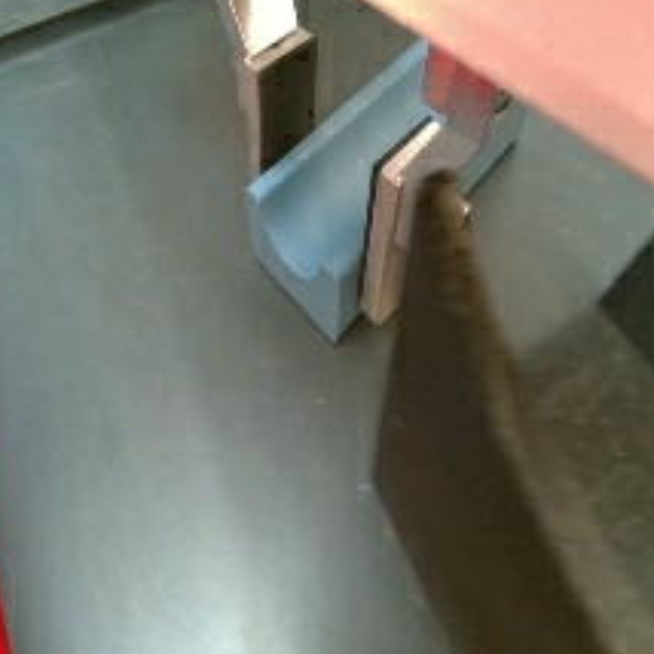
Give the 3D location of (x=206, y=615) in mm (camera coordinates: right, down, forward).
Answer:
(-28, 51, 110)

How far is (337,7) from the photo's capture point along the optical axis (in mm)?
227

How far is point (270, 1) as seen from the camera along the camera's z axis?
123mm

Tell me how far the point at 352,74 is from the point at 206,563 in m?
0.16

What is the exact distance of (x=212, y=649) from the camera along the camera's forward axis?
107 millimetres

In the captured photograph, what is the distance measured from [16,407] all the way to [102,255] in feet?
0.15

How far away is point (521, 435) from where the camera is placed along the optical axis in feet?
0.21

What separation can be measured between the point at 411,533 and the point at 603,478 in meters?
0.05

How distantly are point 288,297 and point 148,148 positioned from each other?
0.08 m

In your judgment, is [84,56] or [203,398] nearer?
[203,398]

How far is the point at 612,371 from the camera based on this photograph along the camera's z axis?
0.13 m

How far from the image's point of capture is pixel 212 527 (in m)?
0.12

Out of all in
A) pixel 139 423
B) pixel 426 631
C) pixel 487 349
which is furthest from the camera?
pixel 139 423

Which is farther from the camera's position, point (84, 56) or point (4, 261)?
point (84, 56)

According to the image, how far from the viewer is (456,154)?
105 millimetres

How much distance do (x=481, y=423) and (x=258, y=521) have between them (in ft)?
0.23

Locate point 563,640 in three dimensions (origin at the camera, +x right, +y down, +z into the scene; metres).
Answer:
(0.032, 0.032, 0.066)

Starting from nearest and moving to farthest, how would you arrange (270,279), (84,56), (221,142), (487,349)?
(487,349), (270,279), (221,142), (84,56)

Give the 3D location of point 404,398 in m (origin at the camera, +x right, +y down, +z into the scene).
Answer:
(0.014, 0.010, 0.088)

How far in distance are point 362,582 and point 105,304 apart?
10.1 centimetres

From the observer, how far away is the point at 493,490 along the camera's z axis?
70mm

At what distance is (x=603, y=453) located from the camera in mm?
121

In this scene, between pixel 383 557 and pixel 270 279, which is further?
pixel 270 279
